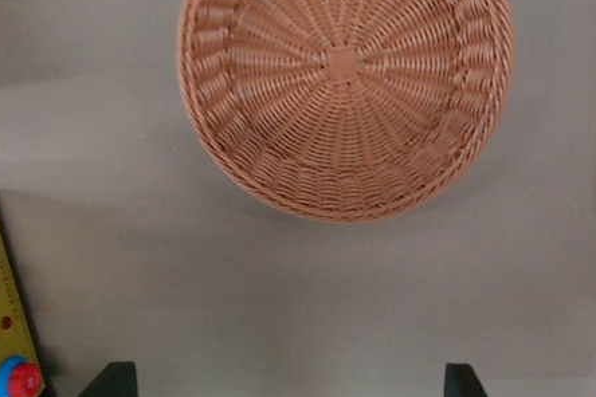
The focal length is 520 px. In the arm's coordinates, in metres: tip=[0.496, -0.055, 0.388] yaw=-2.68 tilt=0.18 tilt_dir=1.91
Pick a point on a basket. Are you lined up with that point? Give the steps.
Basket: pixel (344, 44)
Going straight down, the gripper lands at: (327, 129)
Error right in the picture: about 0.017 m
Error up in the picture: about 0.081 m
Picture right, in the arm's axes = (cos(yaw), sin(yaw)) = (cos(-2.68), sin(-2.68)) = (-0.895, -0.445)
Picture up, in the arm's axes = (-sin(yaw), cos(yaw)) = (0.445, -0.895)
Move = error right * picture right + error up * picture up = 0.017 * (-0.895, -0.445) + 0.081 * (0.445, -0.895) = (0.021, -0.080) m
Goal = tip + move = (0.496, -0.055) + (0.021, -0.080) = (0.517, -0.135) m
Distance to move = sqrt(0.021^2 + (-0.080)^2) = 0.083 m
Lined up (within 0.02 m)? 0.083 >= 0.02, so no
